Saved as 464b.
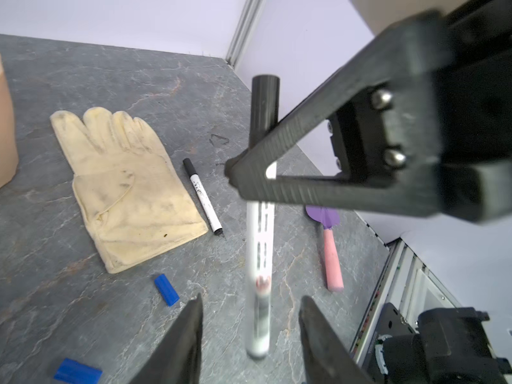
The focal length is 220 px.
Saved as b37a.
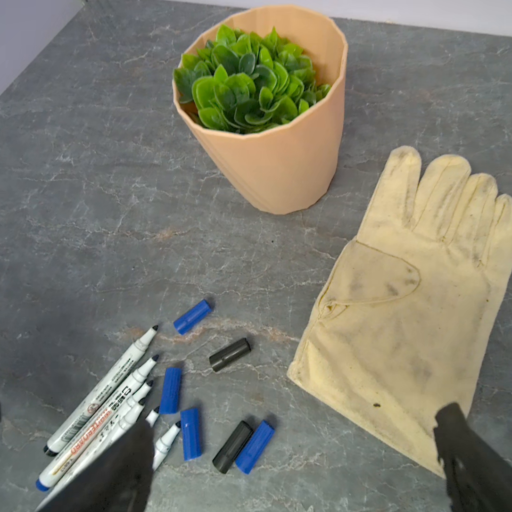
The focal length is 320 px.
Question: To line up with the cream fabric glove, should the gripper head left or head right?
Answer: right

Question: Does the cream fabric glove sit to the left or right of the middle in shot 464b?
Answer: left

